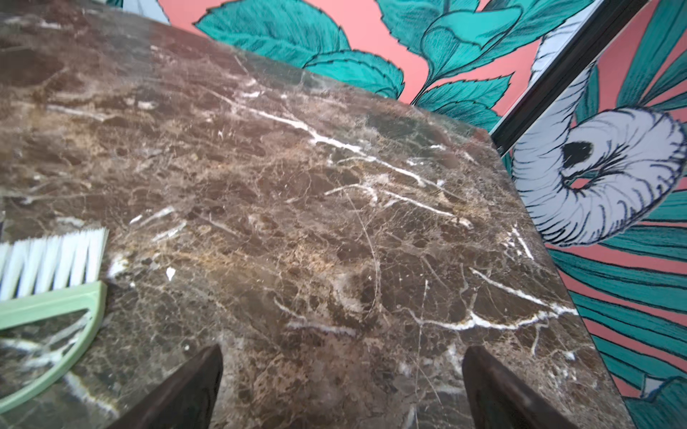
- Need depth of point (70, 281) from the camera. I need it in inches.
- 5.5in
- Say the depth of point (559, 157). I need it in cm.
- 35.9cm
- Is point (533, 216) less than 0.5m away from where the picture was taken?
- Yes
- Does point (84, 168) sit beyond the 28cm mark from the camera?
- No
